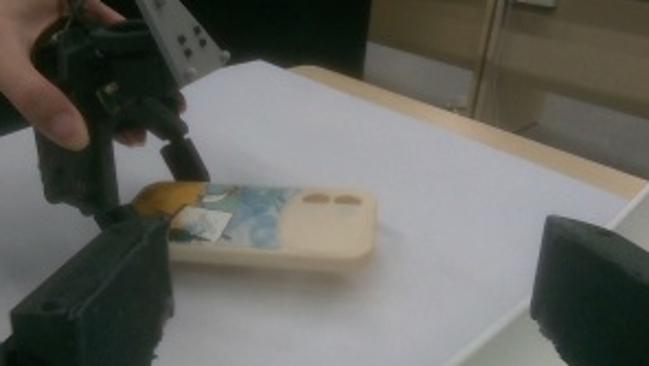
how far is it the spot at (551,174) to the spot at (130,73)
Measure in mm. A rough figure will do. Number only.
362

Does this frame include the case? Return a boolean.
true

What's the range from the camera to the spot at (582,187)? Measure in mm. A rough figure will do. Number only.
418

